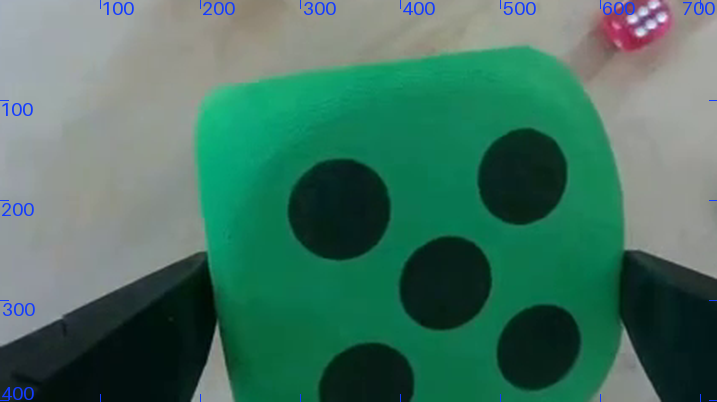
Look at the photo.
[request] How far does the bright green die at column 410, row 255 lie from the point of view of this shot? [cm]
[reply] 9.4
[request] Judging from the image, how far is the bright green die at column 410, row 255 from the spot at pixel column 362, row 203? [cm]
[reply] 1.2
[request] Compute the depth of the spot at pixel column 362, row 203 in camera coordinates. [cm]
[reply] 9.1
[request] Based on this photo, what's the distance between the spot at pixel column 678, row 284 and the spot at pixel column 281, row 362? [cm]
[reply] 6.7
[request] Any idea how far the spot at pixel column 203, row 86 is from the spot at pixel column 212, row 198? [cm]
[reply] 9.5
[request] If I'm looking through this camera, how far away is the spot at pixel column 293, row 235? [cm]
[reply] 9.1
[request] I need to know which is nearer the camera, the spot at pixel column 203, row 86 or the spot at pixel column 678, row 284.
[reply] spot at pixel column 678, row 284
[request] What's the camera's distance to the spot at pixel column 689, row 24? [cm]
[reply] 16.4
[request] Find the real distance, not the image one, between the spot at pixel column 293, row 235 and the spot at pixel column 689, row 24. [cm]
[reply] 14.8
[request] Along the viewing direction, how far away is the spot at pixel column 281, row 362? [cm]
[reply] 9.6
